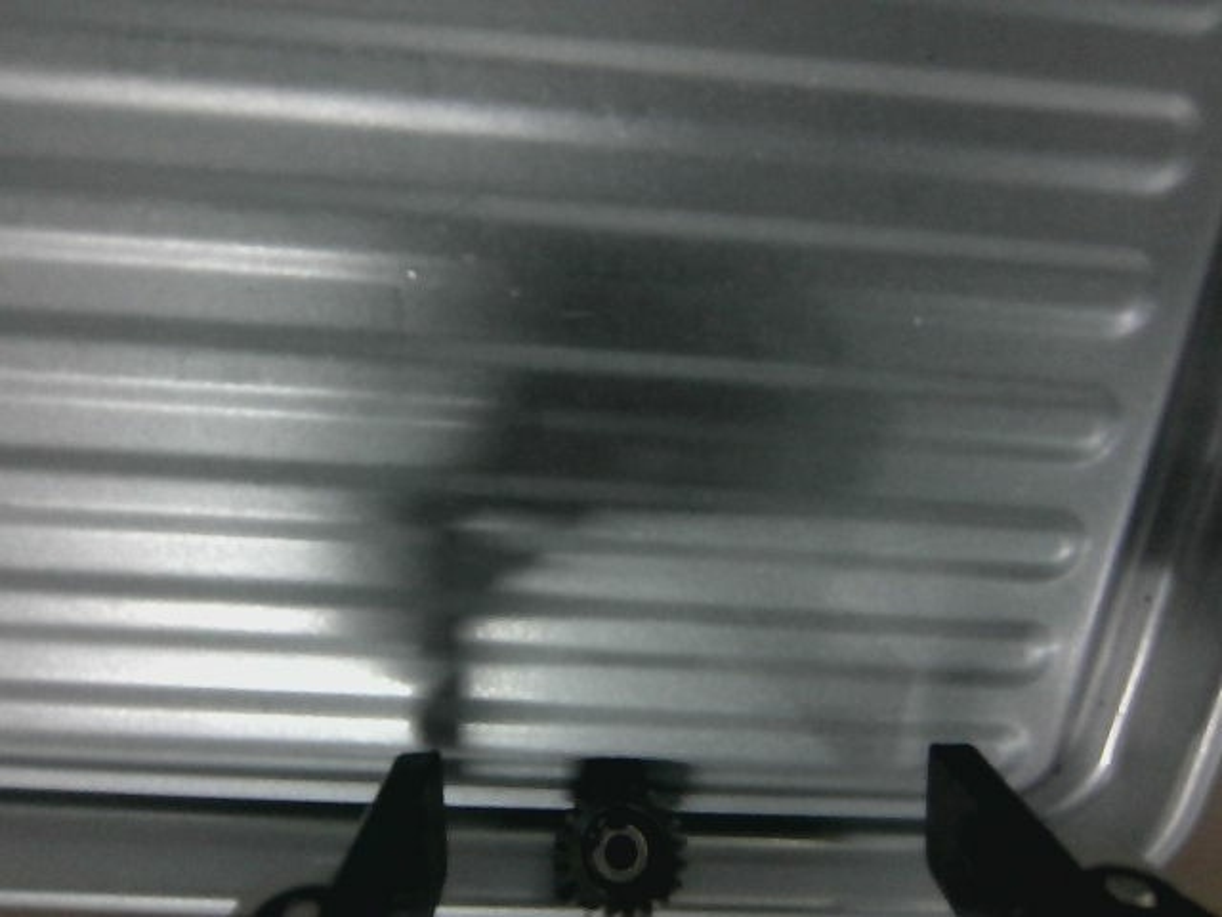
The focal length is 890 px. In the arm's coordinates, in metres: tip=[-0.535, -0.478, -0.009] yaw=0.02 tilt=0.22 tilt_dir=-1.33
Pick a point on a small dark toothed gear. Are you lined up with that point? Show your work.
Small dark toothed gear: at (617, 841)
Going straight down, the gripper lands at: (680, 778)
Gap right in the image ≈ -0.012 m
Gap up in the image ≈ -0.001 m
Image right, in the arm's axes = (cos(yaw), sin(yaw)) = (cos(0.02), sin(0.02)) = (1.000, 0.020)
Image up, in the arm's axes = (-sin(yaw), cos(yaw)) = (-0.020, 1.000)
Move = gap right · image right + gap up · image up = -0.012 · (1.000, 0.020) + (-0.001) · (-0.020, 1.000) = (-0.012, -0.001) m
Target = tip + move = (-0.535, -0.478) + (-0.012, -0.001) = (-0.547, -0.479) m
Distance to move = √((-0.012)² + (-0.001)²) = 0.012 m
Lined up (within 0.02 m)? 0.012 < 0.02, so yes
